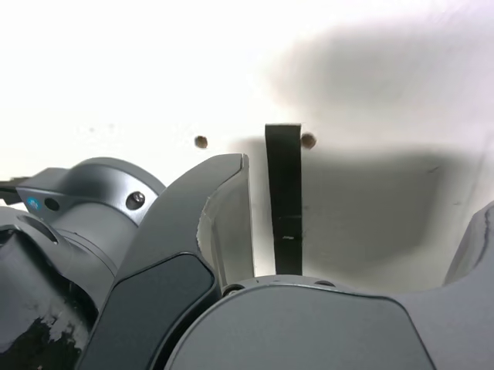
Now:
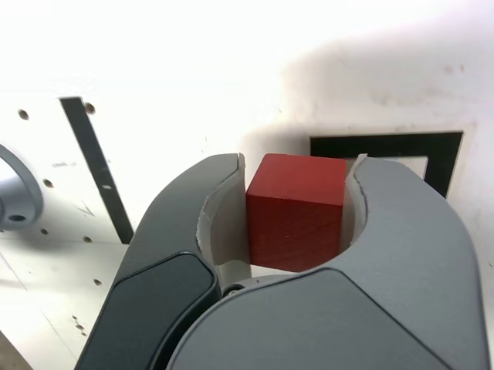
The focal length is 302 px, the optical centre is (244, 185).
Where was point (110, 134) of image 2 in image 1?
[325, 176]
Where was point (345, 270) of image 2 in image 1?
on the gripper
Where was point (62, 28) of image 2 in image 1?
[312, 31]
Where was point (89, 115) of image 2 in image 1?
[304, 149]
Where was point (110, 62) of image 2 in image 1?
[372, 81]
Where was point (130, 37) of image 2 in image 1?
[425, 48]
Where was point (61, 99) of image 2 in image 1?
[268, 126]
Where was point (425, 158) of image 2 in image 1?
out of view
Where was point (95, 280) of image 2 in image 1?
hidden
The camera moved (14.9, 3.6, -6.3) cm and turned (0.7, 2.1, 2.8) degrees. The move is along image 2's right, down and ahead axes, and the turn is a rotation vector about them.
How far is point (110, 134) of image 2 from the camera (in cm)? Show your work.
In image 1: (325, 176)
Lens distortion: small
With the camera's turn undone = (325, 176) rotated by (-0.7, -2.1, -2.8) degrees = (313, 176)
Disparity in x = 313 - 110 = 203 px
Pixels from centre = 313 - 244 = 69 px
Depth = (focal length * move right - pixels from centre * move ahead) / disparity = (302 * 14.9 - 69 * (-6.3)) / 203 = (4499.8 - (-434.7)) / 203 = 4934.5 / 203 = 24.3 cm
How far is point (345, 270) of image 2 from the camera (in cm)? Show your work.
In image 1: it moves with the camera, so can't triangulate
Depth by eye ≈ 6.3 cm
